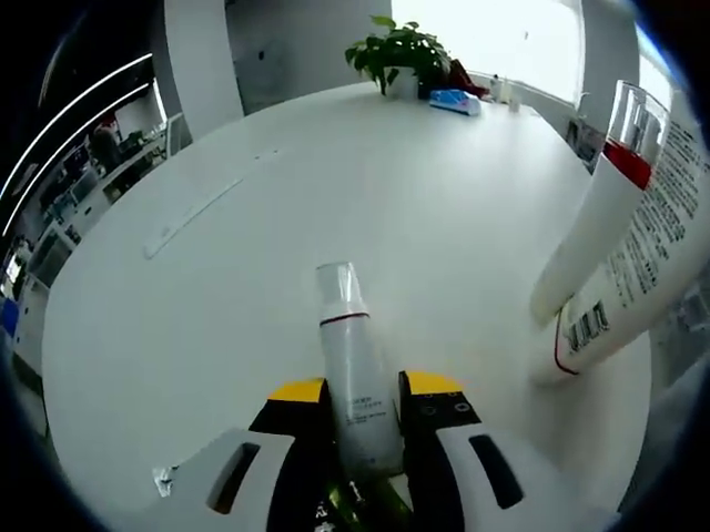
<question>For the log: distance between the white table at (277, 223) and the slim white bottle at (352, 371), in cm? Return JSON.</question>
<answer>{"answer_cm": 17.3}</answer>
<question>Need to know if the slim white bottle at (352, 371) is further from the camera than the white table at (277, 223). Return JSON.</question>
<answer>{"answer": false}</answer>
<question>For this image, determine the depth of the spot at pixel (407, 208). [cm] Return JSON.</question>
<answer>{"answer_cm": 22.3}</answer>
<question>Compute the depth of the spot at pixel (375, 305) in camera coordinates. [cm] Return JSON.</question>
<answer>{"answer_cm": 15.6}</answer>
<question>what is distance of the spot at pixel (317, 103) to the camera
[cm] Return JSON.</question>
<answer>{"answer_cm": 68.2}</answer>
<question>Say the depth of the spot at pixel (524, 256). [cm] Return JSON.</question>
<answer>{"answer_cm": 17.4}</answer>
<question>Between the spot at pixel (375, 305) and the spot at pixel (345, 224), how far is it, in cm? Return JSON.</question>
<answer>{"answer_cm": 8.9}</answer>
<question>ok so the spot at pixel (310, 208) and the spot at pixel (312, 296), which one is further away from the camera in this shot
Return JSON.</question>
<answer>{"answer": "spot at pixel (310, 208)"}</answer>
